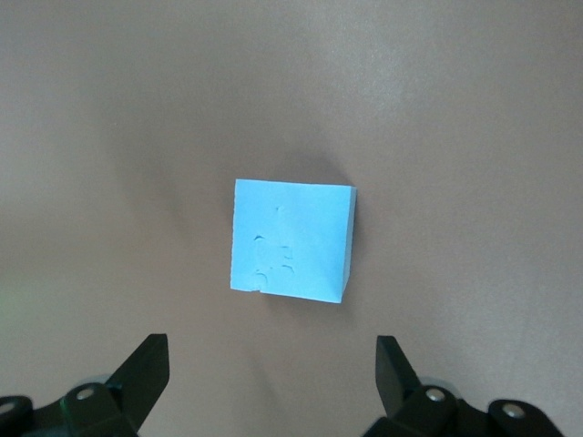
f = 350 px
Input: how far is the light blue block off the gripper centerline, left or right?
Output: 0.4 in to the right or so.
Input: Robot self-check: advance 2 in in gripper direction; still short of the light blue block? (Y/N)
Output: N.
